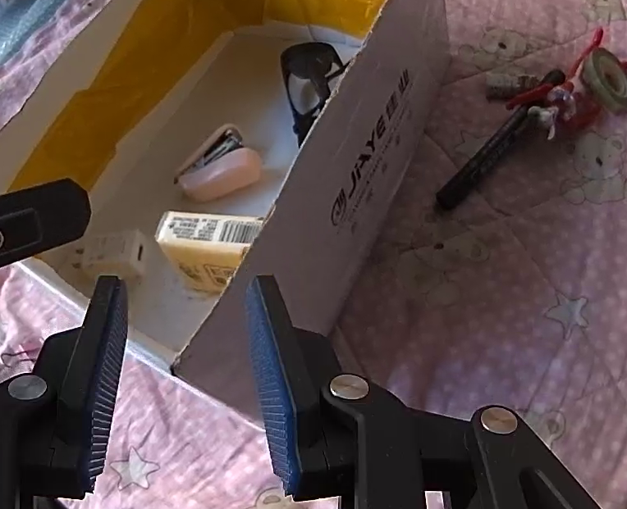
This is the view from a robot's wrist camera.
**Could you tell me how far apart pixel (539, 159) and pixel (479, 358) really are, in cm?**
My estimate is 13.9 cm.

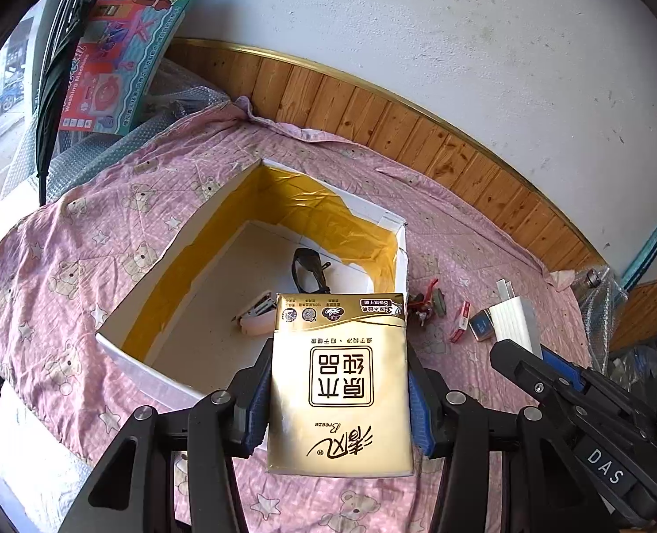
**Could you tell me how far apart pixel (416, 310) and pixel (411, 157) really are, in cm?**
My estimate is 48.8 cm.

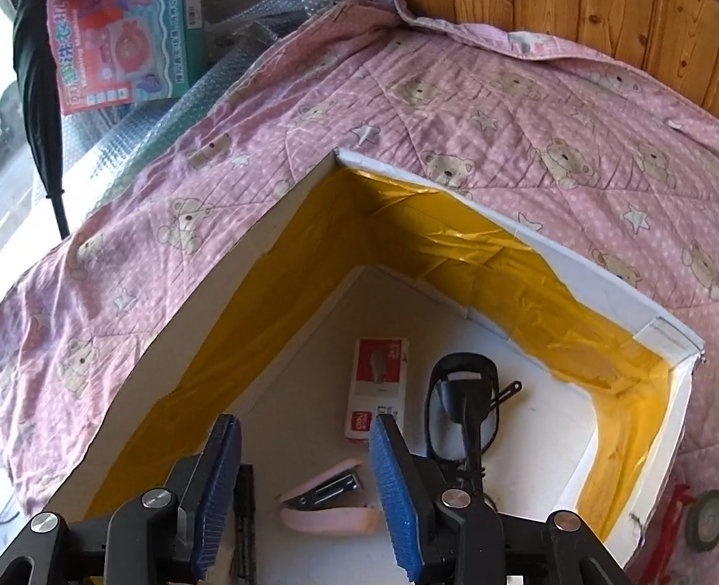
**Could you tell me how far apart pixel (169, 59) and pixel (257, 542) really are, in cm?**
My estimate is 62.7 cm.

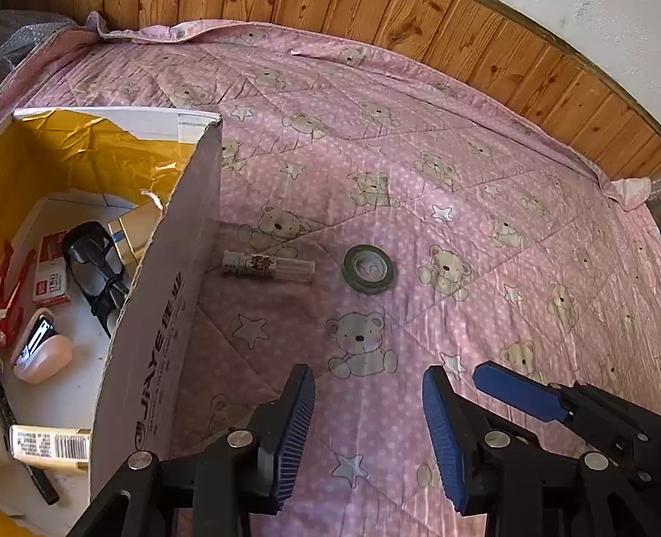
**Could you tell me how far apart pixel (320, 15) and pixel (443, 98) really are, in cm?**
My estimate is 26.6 cm.

